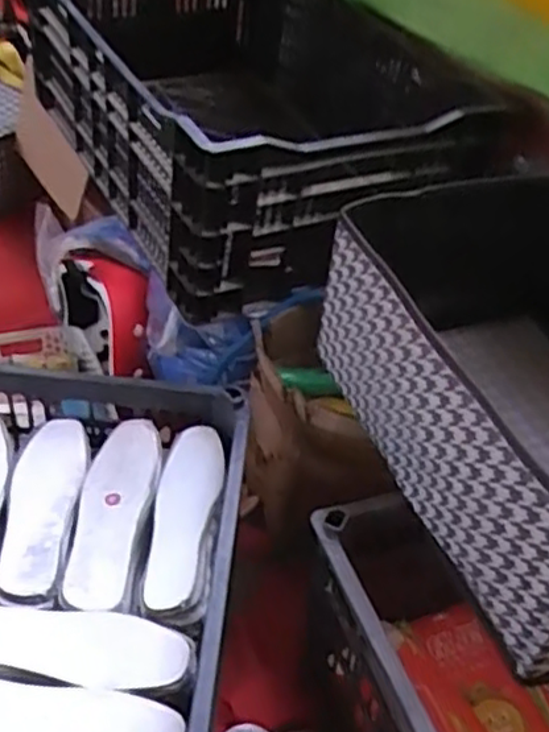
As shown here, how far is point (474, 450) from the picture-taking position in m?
0.600

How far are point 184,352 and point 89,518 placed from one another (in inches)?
12.75

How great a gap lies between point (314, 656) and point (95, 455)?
1.065 feet

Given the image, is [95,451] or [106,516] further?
[95,451]

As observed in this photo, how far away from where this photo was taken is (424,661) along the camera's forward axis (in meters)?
0.819

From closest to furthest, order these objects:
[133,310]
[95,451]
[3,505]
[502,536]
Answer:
[502,536]
[3,505]
[95,451]
[133,310]

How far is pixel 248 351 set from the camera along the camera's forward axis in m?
1.011

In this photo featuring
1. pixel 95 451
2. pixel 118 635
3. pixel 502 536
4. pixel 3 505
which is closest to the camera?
pixel 502 536

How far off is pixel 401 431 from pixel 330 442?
16.3cm

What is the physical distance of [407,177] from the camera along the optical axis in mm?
947

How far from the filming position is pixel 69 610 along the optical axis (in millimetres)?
698

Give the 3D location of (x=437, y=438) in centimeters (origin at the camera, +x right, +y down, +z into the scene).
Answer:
(13.1, 5.9, 64.1)

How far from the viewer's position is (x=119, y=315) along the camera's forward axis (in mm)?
1158

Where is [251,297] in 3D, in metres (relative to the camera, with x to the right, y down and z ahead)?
(-0.027, -0.080, 0.937)

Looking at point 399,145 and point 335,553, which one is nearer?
point 335,553

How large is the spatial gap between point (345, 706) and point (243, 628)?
0.625 feet

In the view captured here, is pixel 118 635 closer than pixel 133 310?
Yes

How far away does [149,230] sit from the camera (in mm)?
1021

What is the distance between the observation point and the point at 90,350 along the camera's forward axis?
1.249 metres

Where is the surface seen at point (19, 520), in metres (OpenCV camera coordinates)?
(-0.250, 0.151, 0.774)

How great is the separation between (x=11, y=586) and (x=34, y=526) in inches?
2.76

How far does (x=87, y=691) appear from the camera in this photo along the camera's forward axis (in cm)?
63.2

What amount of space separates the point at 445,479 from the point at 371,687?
212 millimetres
